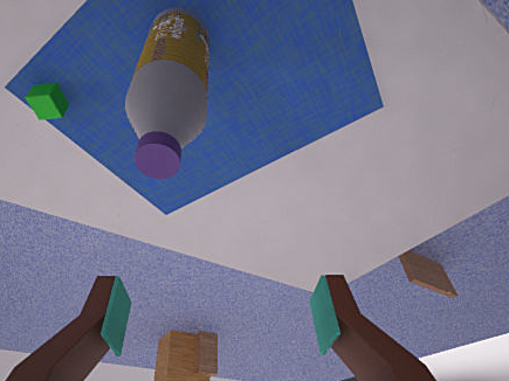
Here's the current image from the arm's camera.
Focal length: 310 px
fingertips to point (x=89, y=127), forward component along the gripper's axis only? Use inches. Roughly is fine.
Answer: 12 in
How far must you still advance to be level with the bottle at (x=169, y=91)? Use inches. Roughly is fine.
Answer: 6 in
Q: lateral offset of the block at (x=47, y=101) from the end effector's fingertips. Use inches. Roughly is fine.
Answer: left 8 in
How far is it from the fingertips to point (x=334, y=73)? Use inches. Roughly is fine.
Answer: 13 in
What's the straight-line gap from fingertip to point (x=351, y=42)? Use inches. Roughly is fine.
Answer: 13 in
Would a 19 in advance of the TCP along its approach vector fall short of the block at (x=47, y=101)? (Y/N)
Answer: N
